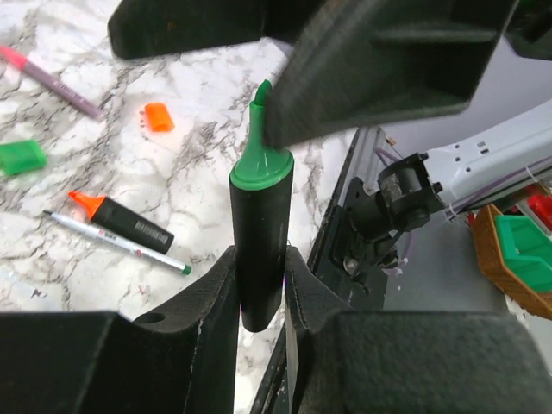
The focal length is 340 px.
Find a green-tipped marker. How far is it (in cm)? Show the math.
Location: (260, 216)
Opposite edges: (231, 204), (289, 209)
Apparent span = sqrt((289 - 231)**2 + (209 - 204)**2) = 58 px
Real span ~ 2.0 cm
Depth = focal length * real span / apparent span = 340 * 2.0 / 58 = 11.7 cm
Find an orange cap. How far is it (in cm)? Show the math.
Location: (158, 117)
Opposite edges: (151, 103), (163, 132)
Apparent span = sqrt((163 - 151)**2 + (132 - 103)**2) = 31 px
Real span ~ 3.8 cm
Depth = focal length * real span / apparent span = 340 * 3.8 / 31 = 41.7 cm
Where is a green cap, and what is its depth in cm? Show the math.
Location: (21, 157)
Opposite edges: (19, 141), (25, 172)
Apparent span = sqrt((25 - 19)**2 + (172 - 141)**2) = 32 px
Real span ~ 2.7 cm
Depth = focal length * real span / apparent span = 340 * 2.7 / 32 = 28.7 cm
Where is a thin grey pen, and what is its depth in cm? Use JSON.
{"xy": [116, 244], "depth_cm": 30.3}
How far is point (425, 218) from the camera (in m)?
0.435
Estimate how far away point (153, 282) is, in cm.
31.5
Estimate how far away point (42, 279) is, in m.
0.263
